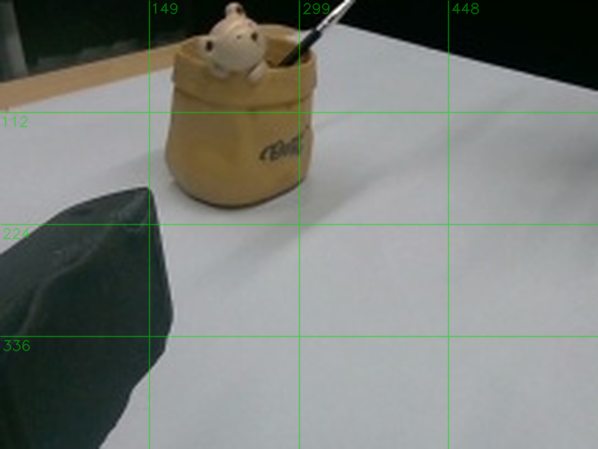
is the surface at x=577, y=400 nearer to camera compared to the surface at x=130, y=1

Yes

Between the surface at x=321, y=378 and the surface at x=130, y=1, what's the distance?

2355 mm

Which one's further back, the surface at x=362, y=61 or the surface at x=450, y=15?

The surface at x=450, y=15

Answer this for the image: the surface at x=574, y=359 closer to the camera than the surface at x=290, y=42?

Yes

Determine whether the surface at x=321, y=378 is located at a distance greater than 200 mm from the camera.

Yes

